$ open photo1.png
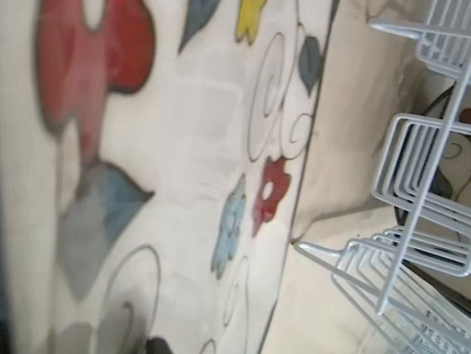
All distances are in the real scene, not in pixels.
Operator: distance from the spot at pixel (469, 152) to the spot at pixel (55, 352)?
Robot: 38.1 cm
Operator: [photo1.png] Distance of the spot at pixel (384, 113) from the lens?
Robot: 39.7 cm
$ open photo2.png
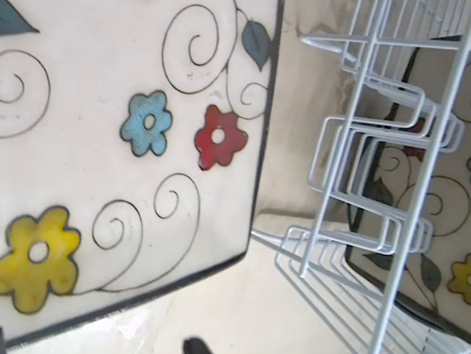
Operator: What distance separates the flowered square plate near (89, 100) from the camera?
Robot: 18.0 cm
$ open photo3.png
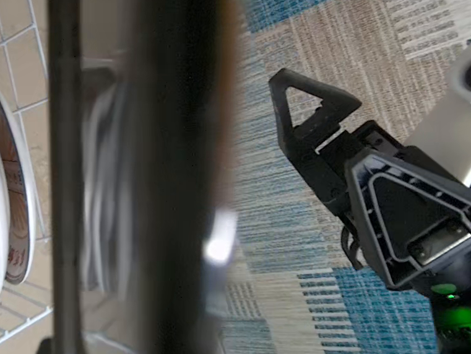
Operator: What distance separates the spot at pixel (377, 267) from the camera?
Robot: 29.2 cm
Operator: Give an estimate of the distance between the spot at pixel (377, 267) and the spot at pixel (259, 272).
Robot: 59.9 cm
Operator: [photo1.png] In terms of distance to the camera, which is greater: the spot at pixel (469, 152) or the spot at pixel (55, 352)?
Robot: The spot at pixel (469, 152)
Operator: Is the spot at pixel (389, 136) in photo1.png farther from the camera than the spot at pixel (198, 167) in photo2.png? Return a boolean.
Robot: True
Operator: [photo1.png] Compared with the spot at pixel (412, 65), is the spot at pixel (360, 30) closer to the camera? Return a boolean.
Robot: True
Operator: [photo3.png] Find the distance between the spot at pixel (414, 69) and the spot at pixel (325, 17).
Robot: 14.1 cm
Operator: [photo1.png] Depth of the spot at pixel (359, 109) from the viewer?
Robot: 35.1 cm
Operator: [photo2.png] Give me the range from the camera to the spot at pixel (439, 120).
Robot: 27.7 cm
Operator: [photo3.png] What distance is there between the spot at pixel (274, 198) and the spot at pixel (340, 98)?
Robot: 47.5 cm
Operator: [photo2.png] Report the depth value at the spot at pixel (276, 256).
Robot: 42.4 cm
